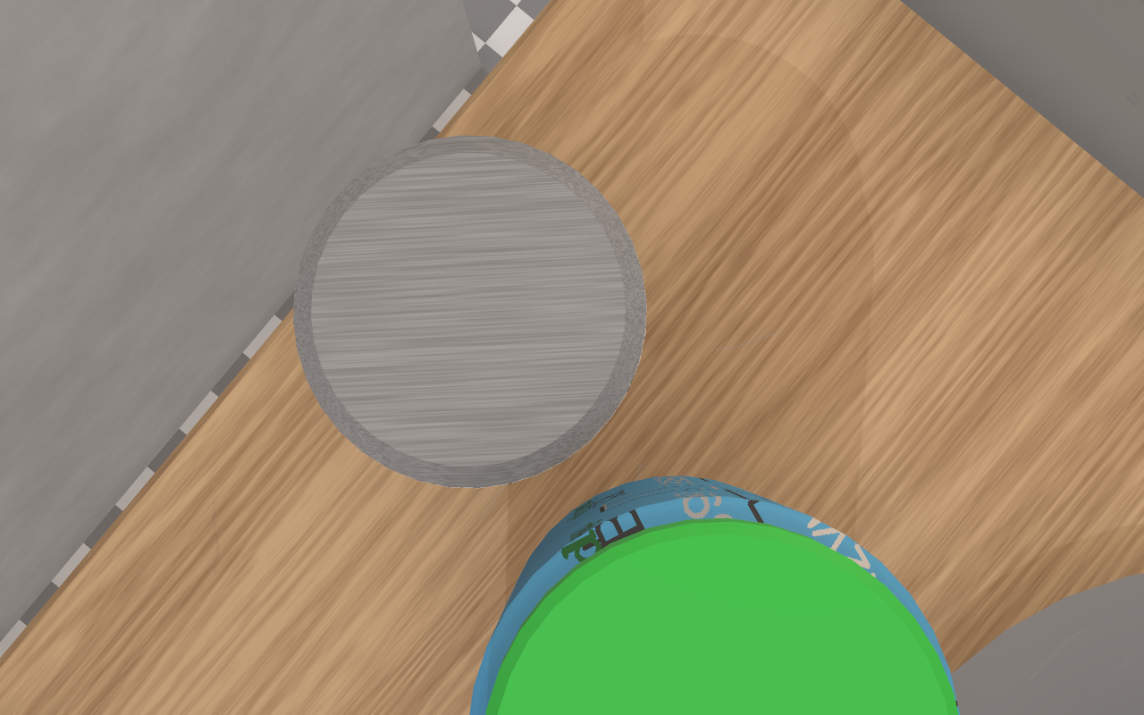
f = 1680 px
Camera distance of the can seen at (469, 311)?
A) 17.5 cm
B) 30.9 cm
B
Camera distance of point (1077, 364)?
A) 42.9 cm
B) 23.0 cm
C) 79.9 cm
A
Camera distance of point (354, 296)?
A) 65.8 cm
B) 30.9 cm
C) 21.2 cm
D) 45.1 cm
B
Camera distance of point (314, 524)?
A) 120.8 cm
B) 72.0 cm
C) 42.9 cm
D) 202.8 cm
C
